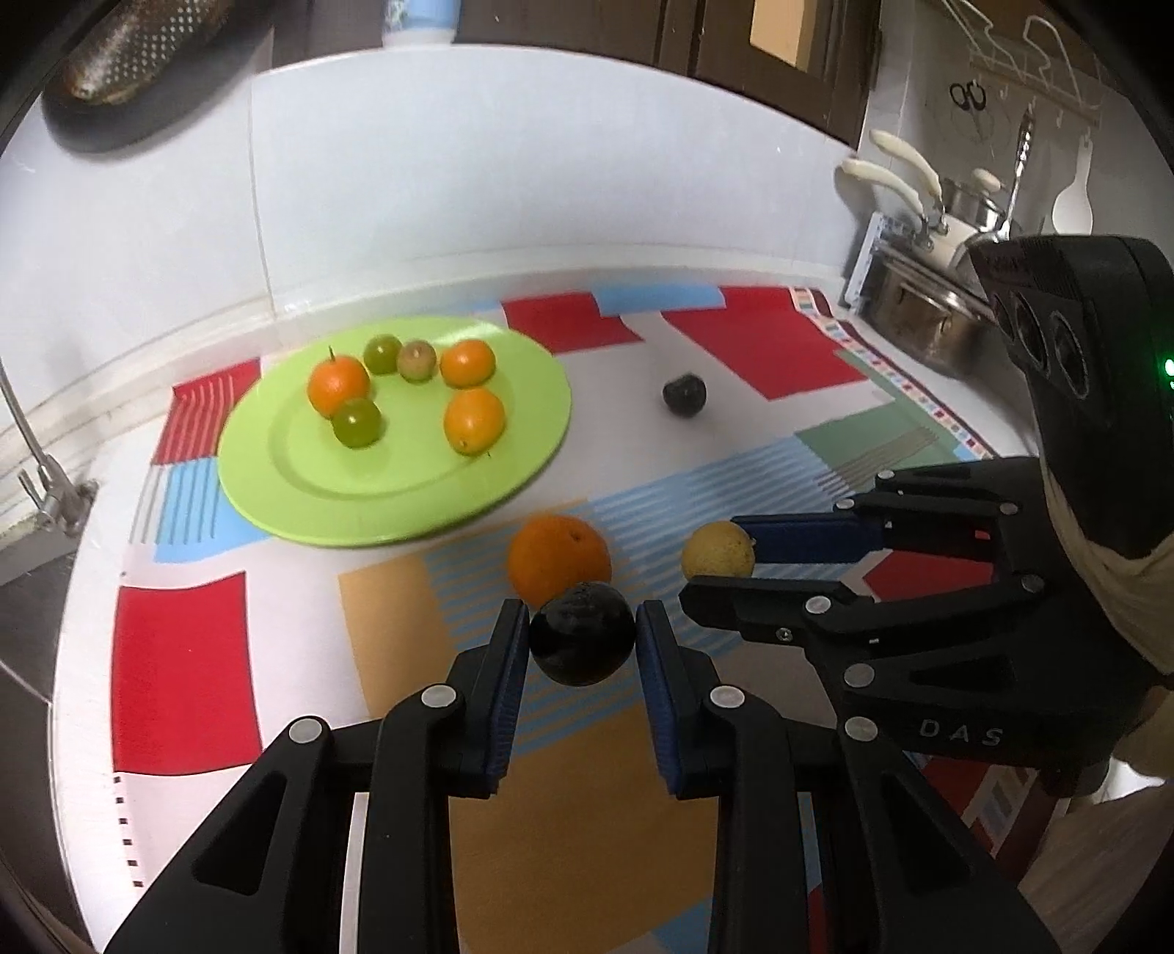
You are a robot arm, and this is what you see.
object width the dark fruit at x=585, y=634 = 3.0 centimetres
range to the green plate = 20.9 centimetres
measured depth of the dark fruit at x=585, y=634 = 11.4 centimetres
